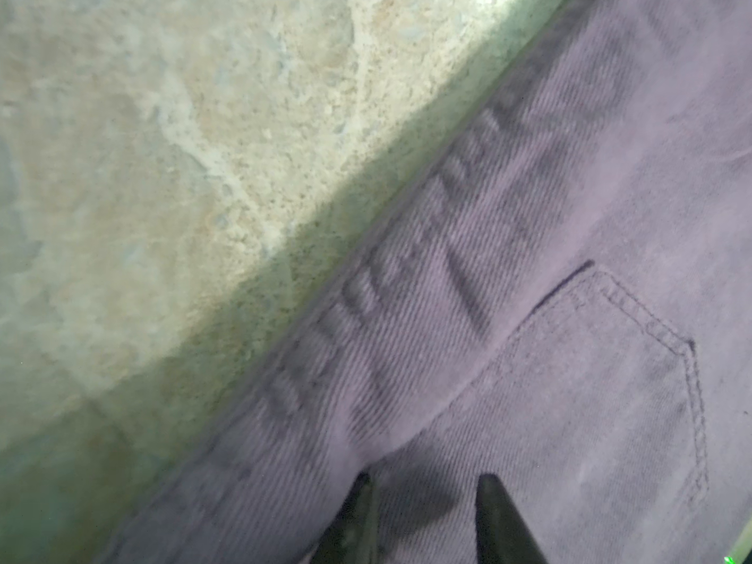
How far in the gripper's pointing direction does the fabric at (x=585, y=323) lie beyond the fingertips? Reply in plain English. About 3.1 cm along the axis.
In the end effector's frame, what displacement reaches the back pocket? Reply in plain English. You'd move 4.9 cm to the right, 0.0 cm up and 2.2 cm forward.
Tell me how to nudge the arm so it's aiming right at the fabric. Reply in plain English. Just 4.9 cm to the right and 2.7 cm up.
